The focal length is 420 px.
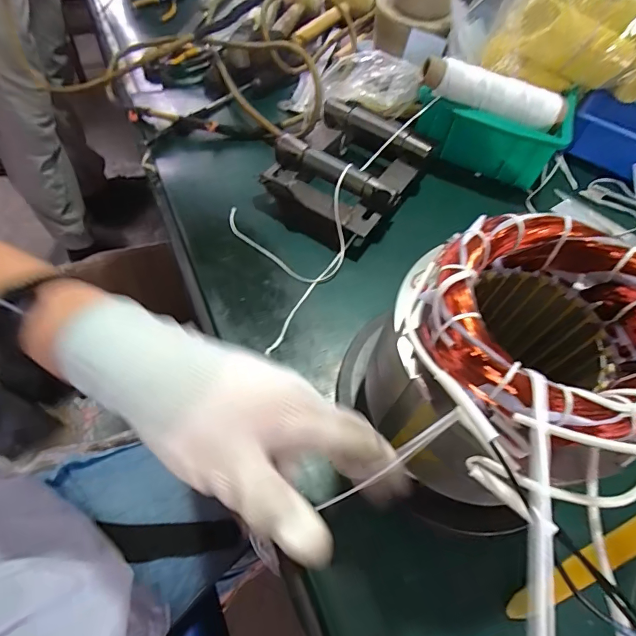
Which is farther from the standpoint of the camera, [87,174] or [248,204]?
[87,174]

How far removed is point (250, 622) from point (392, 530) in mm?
769

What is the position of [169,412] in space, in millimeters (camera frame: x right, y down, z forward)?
(-66, 42, 188)

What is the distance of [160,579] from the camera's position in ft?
1.44

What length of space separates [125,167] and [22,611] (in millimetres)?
1539

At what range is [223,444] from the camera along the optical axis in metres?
0.19

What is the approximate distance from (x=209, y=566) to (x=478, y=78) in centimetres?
62.5

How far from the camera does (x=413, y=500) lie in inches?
12.16

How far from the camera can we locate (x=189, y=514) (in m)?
0.47

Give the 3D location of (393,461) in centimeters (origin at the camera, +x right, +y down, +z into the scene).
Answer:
(4.1, 7.8, 22.8)

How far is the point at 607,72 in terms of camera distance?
0.50 metres

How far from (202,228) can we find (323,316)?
0.536ft

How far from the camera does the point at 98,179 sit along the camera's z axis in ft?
4.17

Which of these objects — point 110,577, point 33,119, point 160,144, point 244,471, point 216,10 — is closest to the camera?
point 244,471

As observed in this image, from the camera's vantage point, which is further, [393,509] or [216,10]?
[216,10]

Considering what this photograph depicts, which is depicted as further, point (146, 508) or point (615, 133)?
point (615, 133)

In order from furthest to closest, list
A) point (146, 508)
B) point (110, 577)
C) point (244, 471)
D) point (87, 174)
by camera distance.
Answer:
1. point (87, 174)
2. point (146, 508)
3. point (110, 577)
4. point (244, 471)

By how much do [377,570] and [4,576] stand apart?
0.765 ft

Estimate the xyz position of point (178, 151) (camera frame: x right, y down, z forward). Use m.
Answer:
(-0.167, -0.199, 0.504)

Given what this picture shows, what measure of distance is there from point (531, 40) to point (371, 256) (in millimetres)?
326

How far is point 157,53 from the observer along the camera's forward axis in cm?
59.0

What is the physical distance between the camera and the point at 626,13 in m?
0.46

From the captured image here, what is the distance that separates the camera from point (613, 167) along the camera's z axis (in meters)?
0.55
